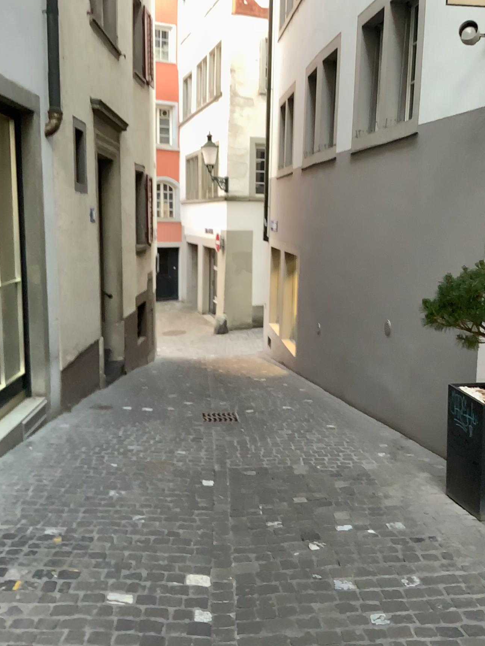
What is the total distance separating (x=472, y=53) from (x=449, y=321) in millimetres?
1900

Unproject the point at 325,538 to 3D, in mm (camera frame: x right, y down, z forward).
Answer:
(437, 1133, 3193)

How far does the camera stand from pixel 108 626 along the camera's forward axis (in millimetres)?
2347

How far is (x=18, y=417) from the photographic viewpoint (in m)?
5.03

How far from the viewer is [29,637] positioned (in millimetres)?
2240

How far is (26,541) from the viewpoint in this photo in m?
3.05

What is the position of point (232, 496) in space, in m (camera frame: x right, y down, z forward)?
(-0.06, 1.09, 3.83)

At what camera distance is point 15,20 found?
4.63 meters

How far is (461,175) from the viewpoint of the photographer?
171 inches

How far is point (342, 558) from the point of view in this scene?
117 inches

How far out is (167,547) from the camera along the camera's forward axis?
3056mm

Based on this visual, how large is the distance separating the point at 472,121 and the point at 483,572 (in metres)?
2.97

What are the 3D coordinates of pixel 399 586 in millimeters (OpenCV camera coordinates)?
(694, 1169, 2697)

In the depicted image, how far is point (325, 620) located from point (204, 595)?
20.7 inches

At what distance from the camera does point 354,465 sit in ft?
14.7

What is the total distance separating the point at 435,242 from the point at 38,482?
11.0 ft

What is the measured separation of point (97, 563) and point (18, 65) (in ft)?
12.5
